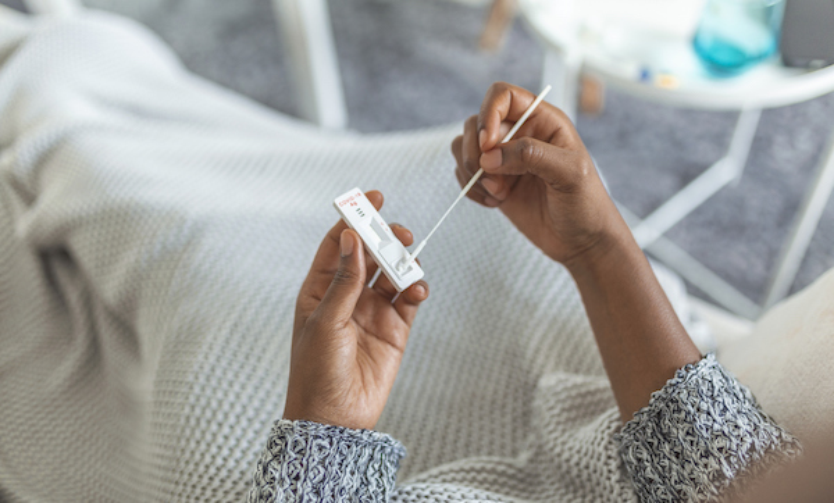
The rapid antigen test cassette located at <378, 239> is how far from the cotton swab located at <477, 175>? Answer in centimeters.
7.6 centimeters

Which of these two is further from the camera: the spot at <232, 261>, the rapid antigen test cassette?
the spot at <232, 261>

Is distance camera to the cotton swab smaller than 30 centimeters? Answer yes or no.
no

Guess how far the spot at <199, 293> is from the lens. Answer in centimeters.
55.6 centimeters

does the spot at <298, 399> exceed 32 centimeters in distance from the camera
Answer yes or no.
yes

